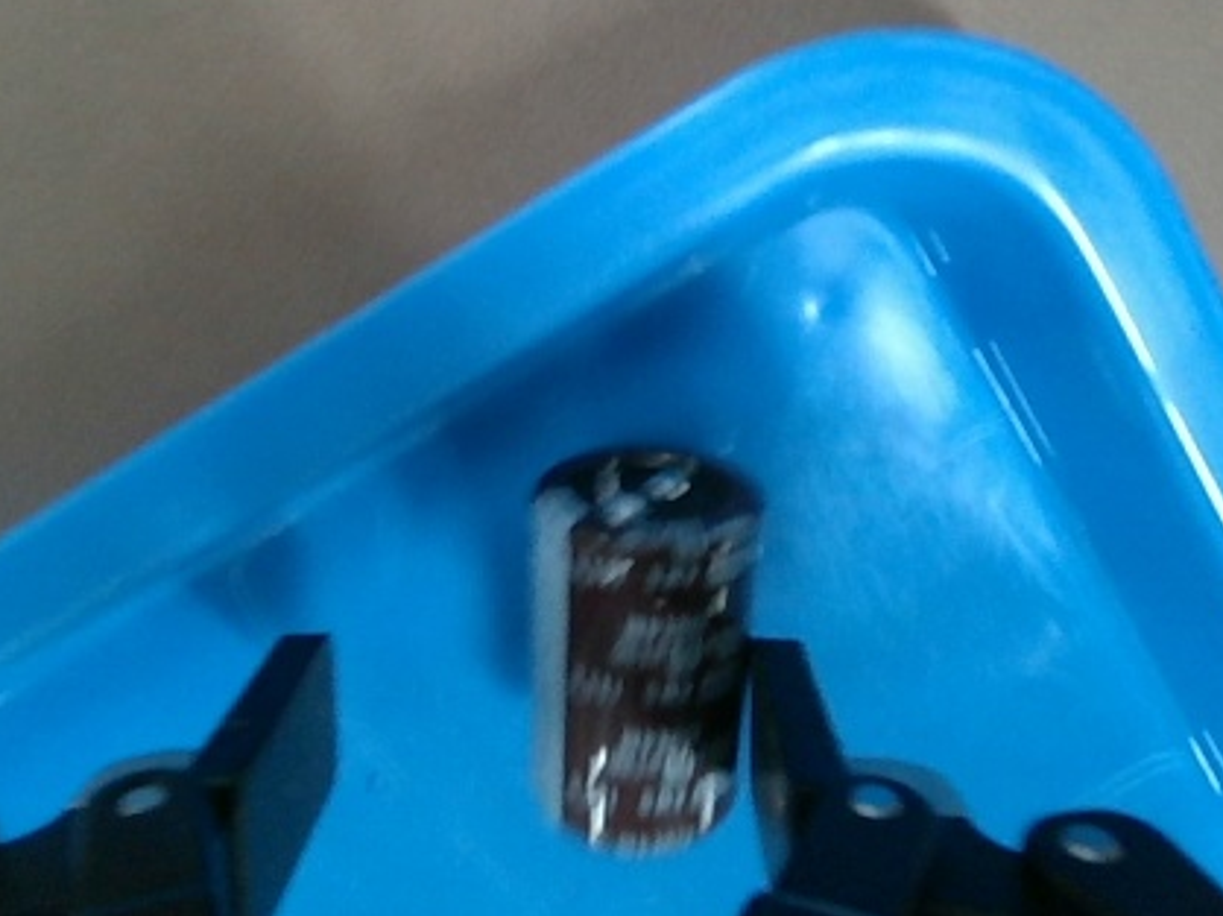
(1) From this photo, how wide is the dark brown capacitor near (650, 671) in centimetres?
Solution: Roughly 2.8 cm.
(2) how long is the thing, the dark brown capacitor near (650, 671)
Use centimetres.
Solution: It measures roughly 5.2 cm.
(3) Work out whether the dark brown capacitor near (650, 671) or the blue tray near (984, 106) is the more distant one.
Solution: the dark brown capacitor
